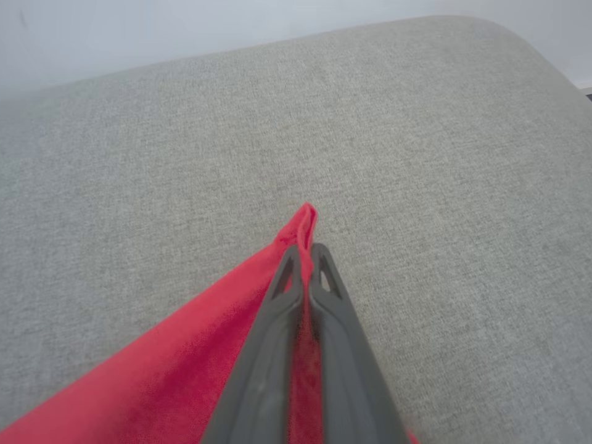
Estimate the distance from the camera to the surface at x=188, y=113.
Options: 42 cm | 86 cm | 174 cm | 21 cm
21 cm
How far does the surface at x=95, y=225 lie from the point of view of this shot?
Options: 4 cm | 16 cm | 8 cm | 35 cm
16 cm
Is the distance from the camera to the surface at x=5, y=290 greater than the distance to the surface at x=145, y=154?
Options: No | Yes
No
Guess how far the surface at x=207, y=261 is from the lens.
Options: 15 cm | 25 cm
15 cm
